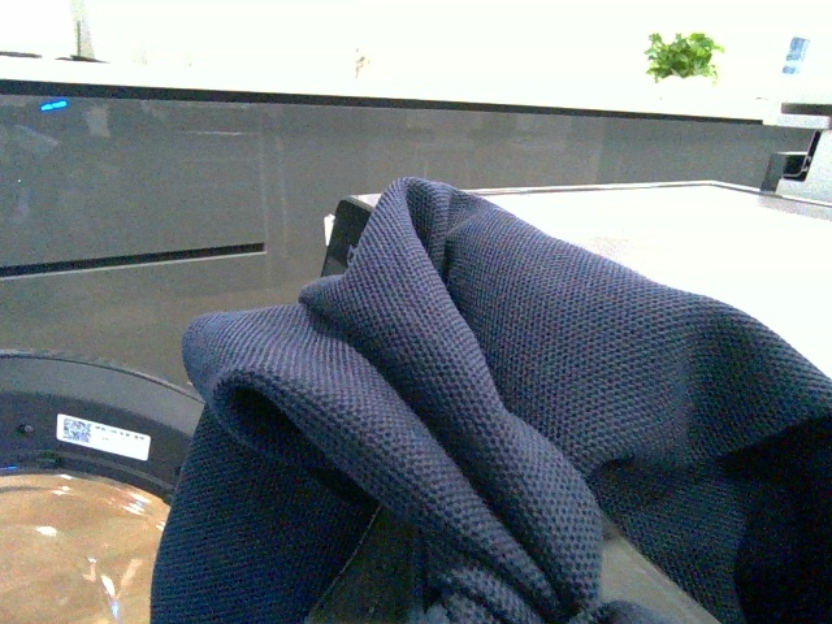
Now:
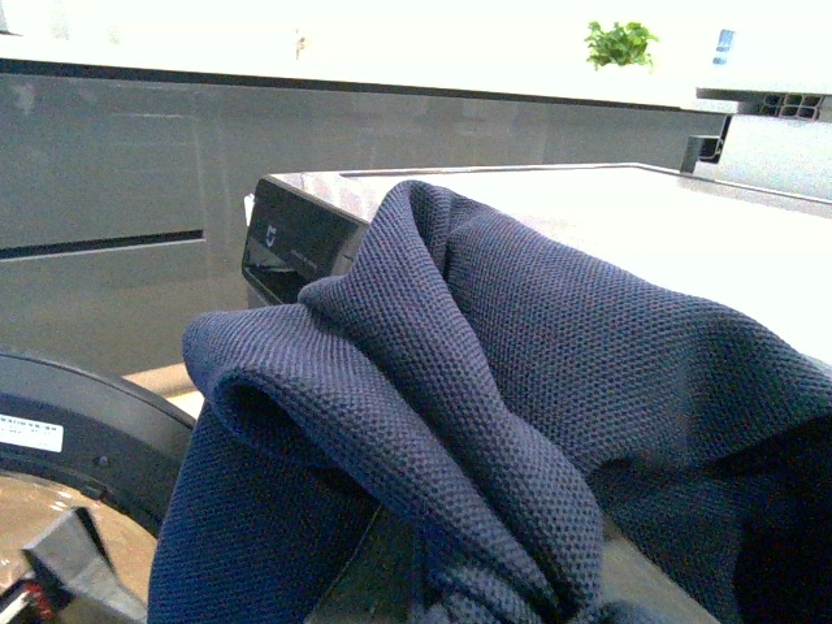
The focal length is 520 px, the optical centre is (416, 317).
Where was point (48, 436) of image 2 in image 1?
[136, 444]
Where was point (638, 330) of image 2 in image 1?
moved
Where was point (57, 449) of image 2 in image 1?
[144, 457]
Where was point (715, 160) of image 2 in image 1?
[801, 178]
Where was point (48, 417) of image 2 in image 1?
[134, 426]
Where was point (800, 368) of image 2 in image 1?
on the gripper
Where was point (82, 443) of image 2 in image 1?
[165, 453]
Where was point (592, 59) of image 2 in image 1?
[652, 71]
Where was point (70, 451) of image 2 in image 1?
[155, 460]
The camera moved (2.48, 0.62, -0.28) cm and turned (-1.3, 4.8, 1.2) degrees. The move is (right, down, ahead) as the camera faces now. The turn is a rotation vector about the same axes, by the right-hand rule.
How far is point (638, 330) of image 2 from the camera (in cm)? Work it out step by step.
In image 1: it moved, so can't triangulate
Depth ≈ 7.4 cm
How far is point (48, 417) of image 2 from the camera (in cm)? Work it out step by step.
In image 1: (134, 426)
Lens distortion: small
Corrected for the turn = (134, 426) rotated by (1.3, -4.8, -1.2) degrees = (79, 426)
Shift in x = 79 - 48 = 31 px
Pixels from centre = 79 - 416 = -337 px
Depth = (focal length × move right - pixels from centre × move ahead) / shift = (520 × 2.48 - (-337) × (-0.28)) / 31 = (1289.6 - 94.36) / 31 = 1195.24 / 31 = 38.6 cm
